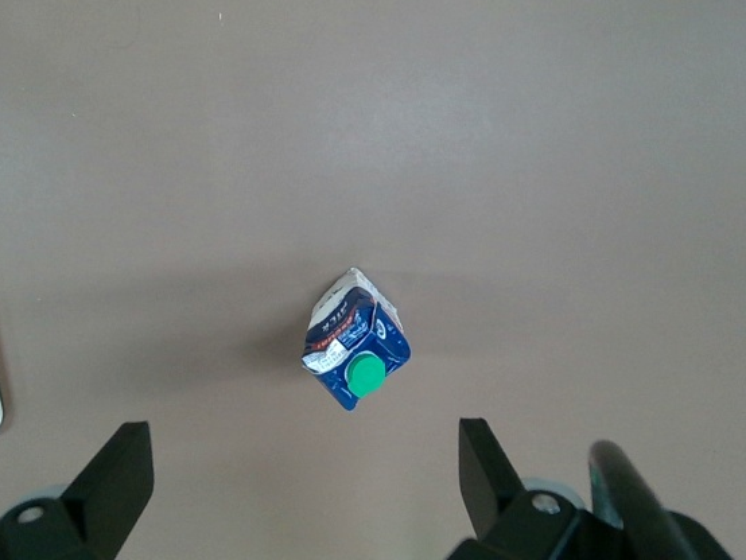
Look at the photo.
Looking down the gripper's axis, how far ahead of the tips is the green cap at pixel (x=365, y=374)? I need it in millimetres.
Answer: roughly 257 mm
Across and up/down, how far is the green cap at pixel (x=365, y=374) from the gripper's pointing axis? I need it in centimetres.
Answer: right: 3.4 cm, down: 8.2 cm
